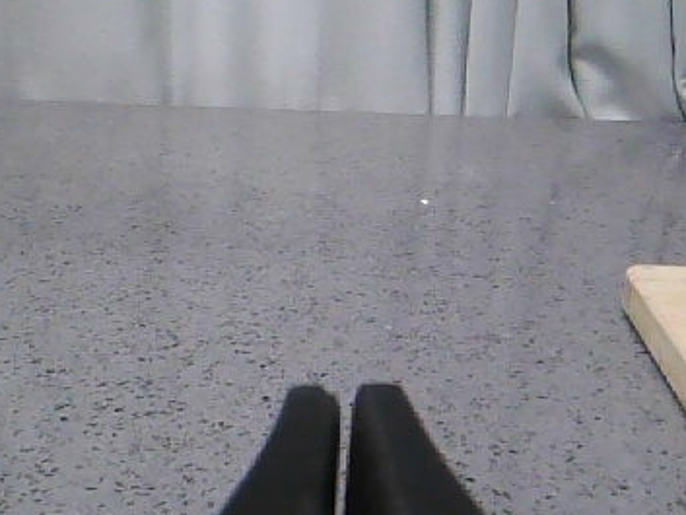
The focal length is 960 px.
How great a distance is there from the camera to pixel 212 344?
36.7 centimetres

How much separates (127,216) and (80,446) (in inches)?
8.11

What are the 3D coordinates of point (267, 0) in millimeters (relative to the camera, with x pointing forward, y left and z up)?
(689, 56, 188)

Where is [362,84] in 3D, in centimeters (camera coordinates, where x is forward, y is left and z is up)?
(71.0, -1.5, 13.0)

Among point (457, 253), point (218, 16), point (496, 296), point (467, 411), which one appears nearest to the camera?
point (467, 411)

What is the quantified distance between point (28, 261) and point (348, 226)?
15.5cm

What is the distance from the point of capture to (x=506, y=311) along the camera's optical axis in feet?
1.320

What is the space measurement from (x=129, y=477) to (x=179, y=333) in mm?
91

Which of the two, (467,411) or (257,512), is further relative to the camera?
(467,411)

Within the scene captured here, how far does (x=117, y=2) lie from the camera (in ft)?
2.250

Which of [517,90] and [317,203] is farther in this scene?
[517,90]

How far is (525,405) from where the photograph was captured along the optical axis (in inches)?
13.11

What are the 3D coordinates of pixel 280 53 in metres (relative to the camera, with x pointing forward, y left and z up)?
(0.704, 0.046, 0.152)

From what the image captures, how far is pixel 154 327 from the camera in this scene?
1.244 ft

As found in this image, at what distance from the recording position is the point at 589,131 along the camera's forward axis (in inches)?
26.85

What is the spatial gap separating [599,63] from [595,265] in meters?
0.303

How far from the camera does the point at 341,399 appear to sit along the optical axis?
13.12 inches

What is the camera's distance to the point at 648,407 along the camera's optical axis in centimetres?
33.5

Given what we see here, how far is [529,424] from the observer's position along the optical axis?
323 millimetres

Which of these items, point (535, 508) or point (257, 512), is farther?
point (535, 508)

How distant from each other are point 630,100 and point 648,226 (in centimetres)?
23.8

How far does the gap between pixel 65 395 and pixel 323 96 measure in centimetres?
42.6

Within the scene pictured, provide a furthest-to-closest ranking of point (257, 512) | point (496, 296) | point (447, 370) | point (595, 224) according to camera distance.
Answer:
point (595, 224) → point (496, 296) → point (447, 370) → point (257, 512)
